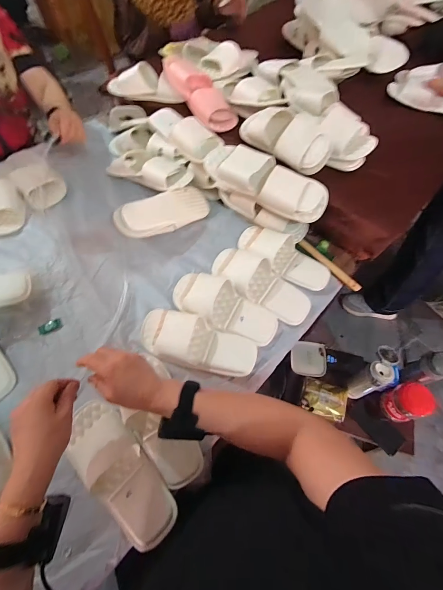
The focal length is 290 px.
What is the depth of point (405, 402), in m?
0.801
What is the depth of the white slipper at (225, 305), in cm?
60.0
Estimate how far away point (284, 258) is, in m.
0.648
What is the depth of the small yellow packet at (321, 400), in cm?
88.1
